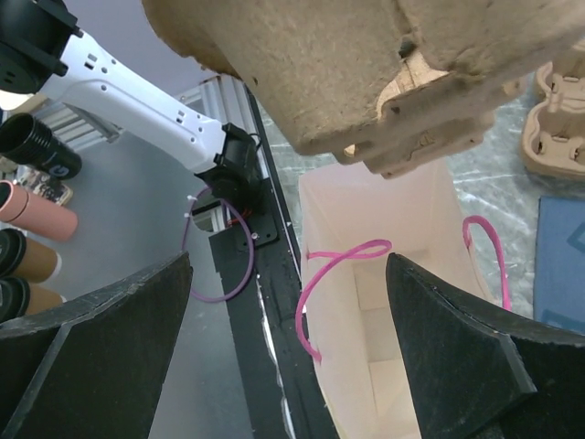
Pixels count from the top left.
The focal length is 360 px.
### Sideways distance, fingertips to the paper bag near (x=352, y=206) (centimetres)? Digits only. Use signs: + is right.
+5.1

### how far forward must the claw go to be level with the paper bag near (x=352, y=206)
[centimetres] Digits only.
13.1

